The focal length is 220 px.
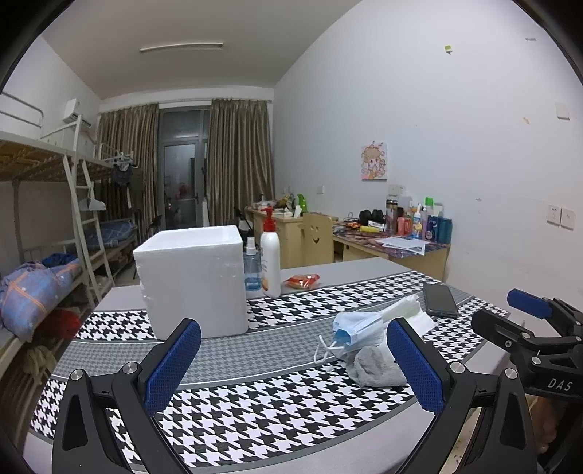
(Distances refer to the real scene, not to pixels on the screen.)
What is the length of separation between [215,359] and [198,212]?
3868 mm

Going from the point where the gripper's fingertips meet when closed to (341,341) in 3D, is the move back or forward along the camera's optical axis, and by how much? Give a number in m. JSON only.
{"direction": "forward", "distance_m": 0.137}

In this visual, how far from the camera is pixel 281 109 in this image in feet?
10.68

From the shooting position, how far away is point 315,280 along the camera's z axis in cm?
55.2

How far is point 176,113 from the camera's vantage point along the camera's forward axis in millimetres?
3079

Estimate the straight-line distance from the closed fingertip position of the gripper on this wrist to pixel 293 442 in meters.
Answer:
0.16

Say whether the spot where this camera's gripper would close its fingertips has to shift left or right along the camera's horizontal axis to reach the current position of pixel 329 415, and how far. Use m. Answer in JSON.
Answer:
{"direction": "right", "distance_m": 0.041}

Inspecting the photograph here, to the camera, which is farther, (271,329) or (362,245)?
(362,245)

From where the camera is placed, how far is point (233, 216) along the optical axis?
3713 mm

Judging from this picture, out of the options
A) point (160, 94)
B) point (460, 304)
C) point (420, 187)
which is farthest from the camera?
point (160, 94)

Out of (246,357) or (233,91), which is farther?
(233,91)

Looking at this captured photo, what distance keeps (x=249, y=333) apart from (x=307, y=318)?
0.377 ft

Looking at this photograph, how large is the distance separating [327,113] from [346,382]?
8.272 ft

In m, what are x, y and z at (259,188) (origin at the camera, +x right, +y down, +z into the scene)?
(-0.599, -1.168, 3.865)

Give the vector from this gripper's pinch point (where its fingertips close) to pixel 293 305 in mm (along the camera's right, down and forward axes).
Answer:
(0, 74, 335)

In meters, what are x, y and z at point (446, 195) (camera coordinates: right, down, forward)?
(0.911, -0.347, 1.080)

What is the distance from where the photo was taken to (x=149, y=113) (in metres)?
2.72

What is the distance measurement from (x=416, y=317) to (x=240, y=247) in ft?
0.92

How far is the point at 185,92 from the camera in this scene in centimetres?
290.0

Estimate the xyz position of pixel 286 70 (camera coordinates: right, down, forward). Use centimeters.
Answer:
(-11.7, -307.3, 283.1)

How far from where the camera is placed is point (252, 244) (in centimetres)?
52.5

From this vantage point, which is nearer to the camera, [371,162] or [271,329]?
[271,329]

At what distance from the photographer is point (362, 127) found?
5.447 ft

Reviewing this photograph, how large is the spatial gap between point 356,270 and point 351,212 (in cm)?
126.6

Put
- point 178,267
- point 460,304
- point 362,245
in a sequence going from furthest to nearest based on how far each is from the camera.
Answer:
point 362,245 → point 460,304 → point 178,267

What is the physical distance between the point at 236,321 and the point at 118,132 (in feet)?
14.18

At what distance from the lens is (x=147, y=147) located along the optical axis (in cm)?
289.3
